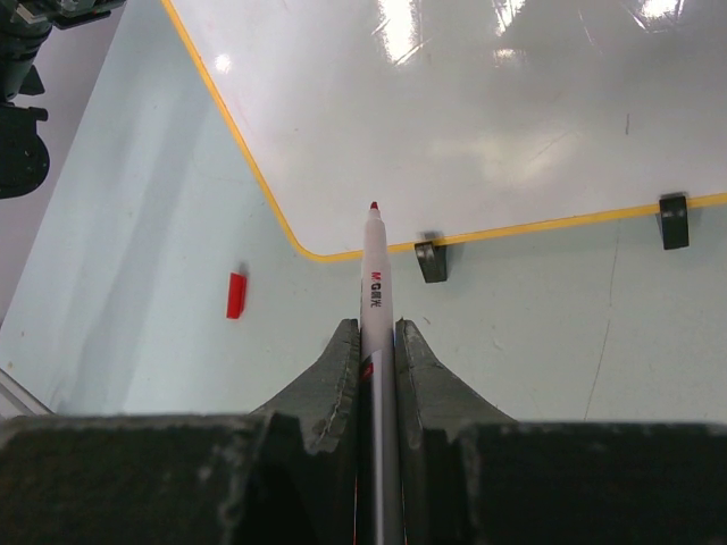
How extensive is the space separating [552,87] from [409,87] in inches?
3.15

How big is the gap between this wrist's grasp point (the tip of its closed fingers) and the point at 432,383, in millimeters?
58

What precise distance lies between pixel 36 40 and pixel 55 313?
0.35 m

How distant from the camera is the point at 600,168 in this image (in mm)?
277

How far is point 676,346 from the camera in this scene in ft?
0.92

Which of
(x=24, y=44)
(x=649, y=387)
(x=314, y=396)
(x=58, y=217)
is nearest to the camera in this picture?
(x=314, y=396)

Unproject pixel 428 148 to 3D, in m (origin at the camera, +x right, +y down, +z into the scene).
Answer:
(0.041, -0.078, 0.304)

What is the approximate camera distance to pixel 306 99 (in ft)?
1.02

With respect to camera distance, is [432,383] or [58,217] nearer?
[432,383]

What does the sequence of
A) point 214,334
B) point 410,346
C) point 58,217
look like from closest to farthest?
point 410,346 < point 214,334 < point 58,217

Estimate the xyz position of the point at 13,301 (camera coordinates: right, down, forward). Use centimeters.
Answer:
(-45.4, 3.8, 64.6)

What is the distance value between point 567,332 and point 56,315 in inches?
22.53

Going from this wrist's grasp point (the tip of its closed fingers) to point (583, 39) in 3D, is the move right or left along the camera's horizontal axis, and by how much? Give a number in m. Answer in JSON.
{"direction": "right", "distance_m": 0.106}

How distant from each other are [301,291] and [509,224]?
0.620 ft

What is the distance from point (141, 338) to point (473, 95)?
40.9 centimetres

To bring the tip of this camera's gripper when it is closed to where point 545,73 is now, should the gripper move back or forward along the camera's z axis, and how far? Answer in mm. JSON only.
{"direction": "forward", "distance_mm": 108}

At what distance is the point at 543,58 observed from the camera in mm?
253

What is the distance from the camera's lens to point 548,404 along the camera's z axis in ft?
1.01

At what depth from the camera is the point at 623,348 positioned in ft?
0.97

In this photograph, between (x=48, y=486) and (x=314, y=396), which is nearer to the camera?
(x=48, y=486)

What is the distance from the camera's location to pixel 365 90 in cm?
29.5

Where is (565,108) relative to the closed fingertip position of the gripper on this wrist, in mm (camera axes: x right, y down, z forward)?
(106, -108, 115)

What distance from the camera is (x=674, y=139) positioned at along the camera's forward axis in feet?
0.83

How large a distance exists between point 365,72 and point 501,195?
0.11 m

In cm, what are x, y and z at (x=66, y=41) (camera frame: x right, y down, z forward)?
(-39.1, -30.4, 65.4)

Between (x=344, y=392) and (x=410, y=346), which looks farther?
(x=410, y=346)

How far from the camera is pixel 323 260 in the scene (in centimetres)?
38.8
